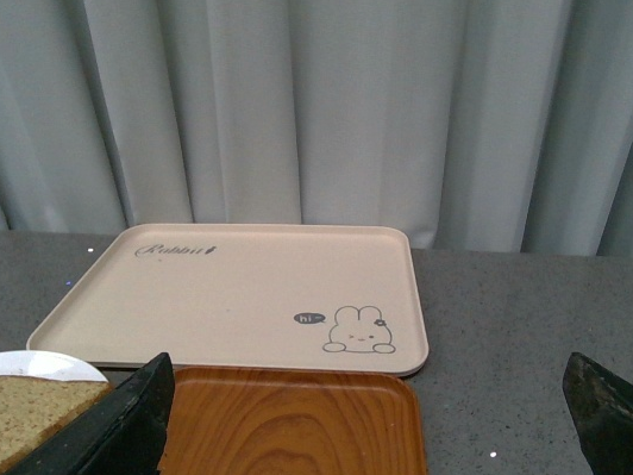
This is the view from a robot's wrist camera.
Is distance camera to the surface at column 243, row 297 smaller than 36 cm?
No
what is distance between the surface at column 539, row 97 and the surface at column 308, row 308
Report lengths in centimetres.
Approximately 34.0 cm
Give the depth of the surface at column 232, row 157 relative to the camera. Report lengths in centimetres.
Approximately 58.2 cm
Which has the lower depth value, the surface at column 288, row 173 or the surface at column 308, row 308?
The surface at column 308, row 308
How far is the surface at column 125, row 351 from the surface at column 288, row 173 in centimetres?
Approximately 28.1 cm
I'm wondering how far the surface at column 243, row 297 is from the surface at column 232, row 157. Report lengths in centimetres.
Approximately 17.4 cm
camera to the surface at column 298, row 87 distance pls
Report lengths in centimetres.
Approximately 55.2 cm
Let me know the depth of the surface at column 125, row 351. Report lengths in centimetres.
Approximately 45.3 cm
